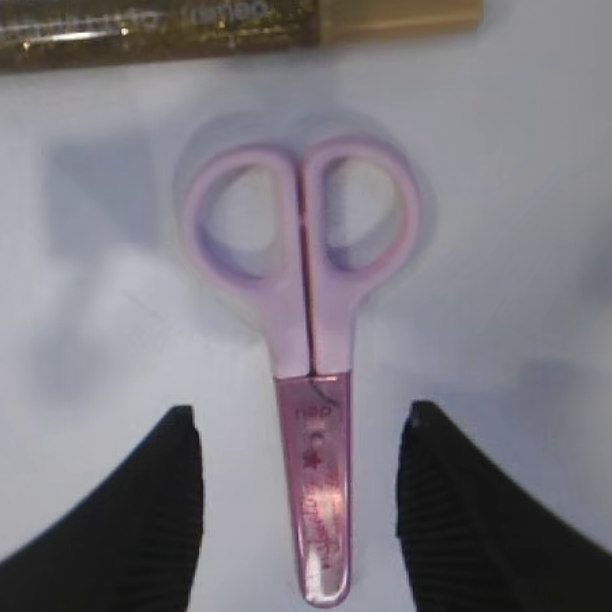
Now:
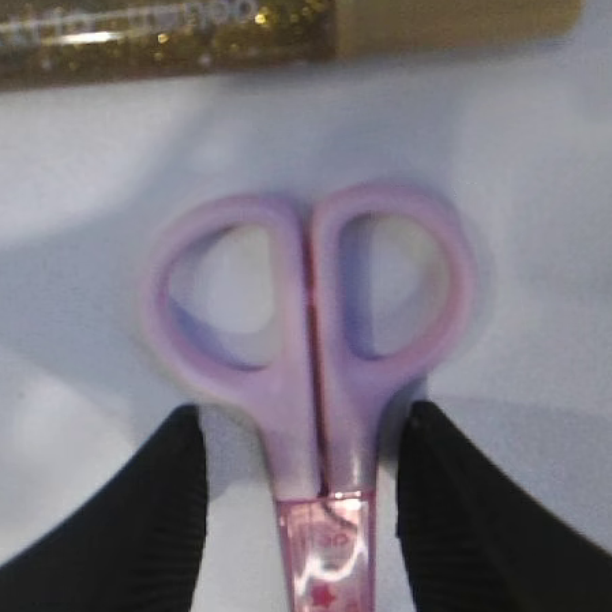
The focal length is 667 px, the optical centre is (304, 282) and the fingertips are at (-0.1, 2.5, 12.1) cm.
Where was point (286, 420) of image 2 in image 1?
[283, 316]
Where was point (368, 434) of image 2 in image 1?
[346, 328]
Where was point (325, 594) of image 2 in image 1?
[313, 458]
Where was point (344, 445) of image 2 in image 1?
[327, 336]
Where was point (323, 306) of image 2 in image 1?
[312, 230]
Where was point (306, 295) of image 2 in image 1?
[299, 221]
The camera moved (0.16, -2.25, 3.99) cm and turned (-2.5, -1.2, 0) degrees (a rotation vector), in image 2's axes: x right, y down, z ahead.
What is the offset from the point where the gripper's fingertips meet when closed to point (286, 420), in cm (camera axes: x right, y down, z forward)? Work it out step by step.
Same point in image 1: (283, 316)
Lens distortion: small
Without the rotation = (283, 316) rotated by (2.5, 1.2, 0) degrees = (297, 287)
Shift in y = 287 - 420 = -133 px
Pixels from centre = 287 - 282 = 5 px
Depth = (focal length * move down - pixels from centre * move ahead) / shift = (667 * (-2.25) - 5 * 3.99) / (-133) = (-1500.75 - 19.95) / (-133) = -1520.7 / (-133) = 11.4 cm
Right of the camera = (x - centre x) * depth / focal length = (286 - 304) * 11.4 / 667 = -0.3 cm
Down from the camera = (y - centre y) * depth / focal length = (420 - 282) * 11.4 / 667 = 2.4 cm
From the fingertips = (right, down, depth) - fingertips = (-0.3, 2.4, 11.4) - (-0.1, 2.5, 12.1) = (-0.2, -0.1, -0.7) cm
Would the fingertips close on that exact spot? yes
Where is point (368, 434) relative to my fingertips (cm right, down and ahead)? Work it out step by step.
Same point in image 1: (346, 328)
Lens distortion: small
Without the rotation = (346, 328) rotated by (2.5, 1.2, 0) degrees = (360, 299)
Shift in y = 299 - 434 = -135 px
Pixels from centre = 299 - 282 = 17 px
Depth = (focal length * move down - pixels from centre * move ahead) / shift = (667 * (-2.25) - 17 * 3.99) / (-135) = (-1500.75 - 67.83) / (-135) = -1568.58 / (-135) = 11.6 cm
Right of the camera = (x - centre x) * depth / focal length = (368 - 304) * 11.6 / 667 = 1.1 cm
Down from the camera = (y - centre y) * depth / focal length = (434 - 282) * 11.6 / 667 = 2.6 cm
From the fingertips = (right, down, depth) - fingertips = (1.1, 2.6, 11.6) - (-0.1, 2.5, 12.1) = (1.2, 0.1, -0.5) cm
Would the fingertips close on that exact spot? yes
